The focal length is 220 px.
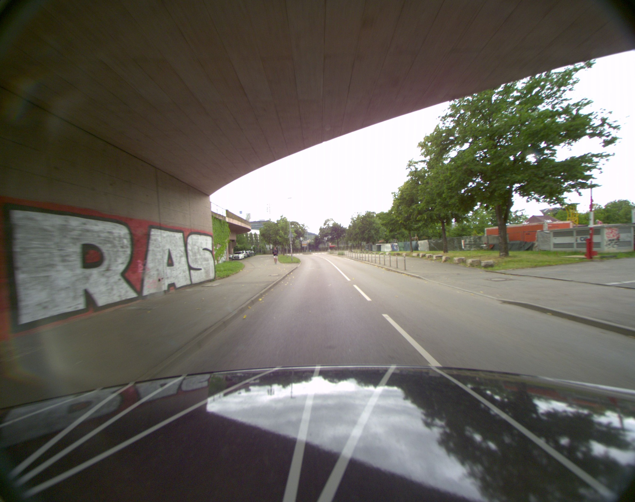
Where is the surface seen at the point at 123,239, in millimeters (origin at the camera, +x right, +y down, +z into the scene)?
(-5552, -391, 6330)

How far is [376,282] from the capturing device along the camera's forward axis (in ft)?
35.5

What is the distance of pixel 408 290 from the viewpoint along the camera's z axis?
862 centimetres

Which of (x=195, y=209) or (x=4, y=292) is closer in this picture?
(x=4, y=292)

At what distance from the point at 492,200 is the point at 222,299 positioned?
47.8 ft

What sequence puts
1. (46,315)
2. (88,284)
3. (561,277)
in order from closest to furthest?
(46,315) → (88,284) → (561,277)

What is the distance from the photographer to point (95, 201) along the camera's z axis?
18.3 feet

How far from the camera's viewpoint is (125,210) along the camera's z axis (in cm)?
645

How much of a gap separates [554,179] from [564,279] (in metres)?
7.41

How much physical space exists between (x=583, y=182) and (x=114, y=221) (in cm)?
1985

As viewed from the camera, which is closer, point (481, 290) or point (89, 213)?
point (89, 213)

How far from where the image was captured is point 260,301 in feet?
24.6

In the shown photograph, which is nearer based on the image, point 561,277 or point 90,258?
point 90,258

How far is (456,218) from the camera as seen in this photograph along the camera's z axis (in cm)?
2166

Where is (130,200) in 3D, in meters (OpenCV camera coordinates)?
(-5.64, -1.60, 6.69)

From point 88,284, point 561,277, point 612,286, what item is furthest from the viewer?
point 561,277

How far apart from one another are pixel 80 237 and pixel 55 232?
48 cm

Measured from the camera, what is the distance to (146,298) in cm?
708

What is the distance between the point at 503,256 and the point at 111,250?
19.5m

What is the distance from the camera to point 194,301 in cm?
739

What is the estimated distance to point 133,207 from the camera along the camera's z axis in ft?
22.2

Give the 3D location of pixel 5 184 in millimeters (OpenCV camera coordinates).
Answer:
(-5631, -1233, 4002)

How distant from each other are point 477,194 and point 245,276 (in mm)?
15767
